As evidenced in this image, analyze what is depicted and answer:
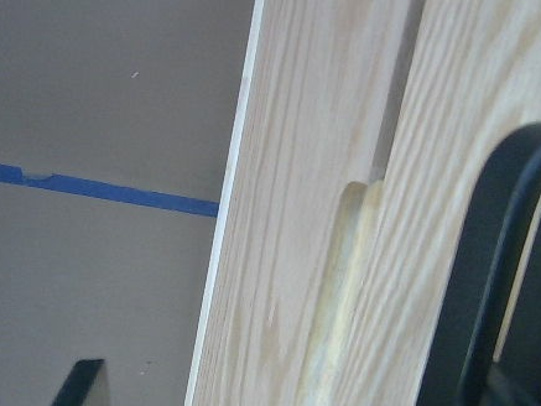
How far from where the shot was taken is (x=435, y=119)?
0.629 feet

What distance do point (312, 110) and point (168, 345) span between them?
192mm

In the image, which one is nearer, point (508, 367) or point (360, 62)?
point (508, 367)

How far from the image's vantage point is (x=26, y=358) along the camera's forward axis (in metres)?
0.340

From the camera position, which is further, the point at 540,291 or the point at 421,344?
the point at 421,344

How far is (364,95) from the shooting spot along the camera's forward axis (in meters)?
0.230

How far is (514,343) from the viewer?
138 mm

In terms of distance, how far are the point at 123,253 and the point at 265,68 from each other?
13.8 cm

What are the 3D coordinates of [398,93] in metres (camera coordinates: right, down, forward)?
(0.045, -0.039, 0.210)

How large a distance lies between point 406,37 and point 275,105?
107 mm

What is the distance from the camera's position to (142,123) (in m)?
0.340

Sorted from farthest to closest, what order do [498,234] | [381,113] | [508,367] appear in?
1. [381,113]
2. [508,367]
3. [498,234]

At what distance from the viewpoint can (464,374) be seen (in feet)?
0.407

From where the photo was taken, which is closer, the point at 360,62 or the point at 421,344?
the point at 421,344

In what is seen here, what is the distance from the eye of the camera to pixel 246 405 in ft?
0.961

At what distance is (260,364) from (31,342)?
149 mm

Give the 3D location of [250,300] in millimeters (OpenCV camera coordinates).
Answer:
(-11, 52, 305)

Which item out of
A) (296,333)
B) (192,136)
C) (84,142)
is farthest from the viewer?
(192,136)

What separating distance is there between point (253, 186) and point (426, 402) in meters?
0.202

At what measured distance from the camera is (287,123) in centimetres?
29.2

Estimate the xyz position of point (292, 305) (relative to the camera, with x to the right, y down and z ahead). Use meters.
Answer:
(0.010, 0.046, 0.262)

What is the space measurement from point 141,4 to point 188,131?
76mm

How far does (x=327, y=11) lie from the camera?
26.9 centimetres
